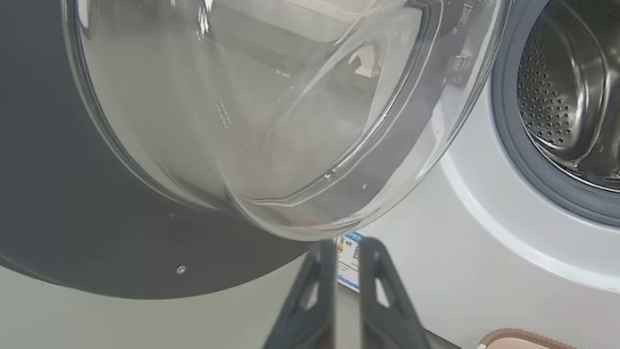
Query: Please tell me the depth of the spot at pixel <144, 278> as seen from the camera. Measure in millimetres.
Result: around 315mm
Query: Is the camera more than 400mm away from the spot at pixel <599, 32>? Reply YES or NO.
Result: YES
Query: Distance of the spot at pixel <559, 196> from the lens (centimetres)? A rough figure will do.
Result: around 50cm
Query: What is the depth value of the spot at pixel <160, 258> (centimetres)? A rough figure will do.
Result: around 31cm
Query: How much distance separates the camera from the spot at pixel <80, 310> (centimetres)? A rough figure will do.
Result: around 61cm
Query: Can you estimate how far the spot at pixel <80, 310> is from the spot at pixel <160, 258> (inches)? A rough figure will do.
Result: around 15in
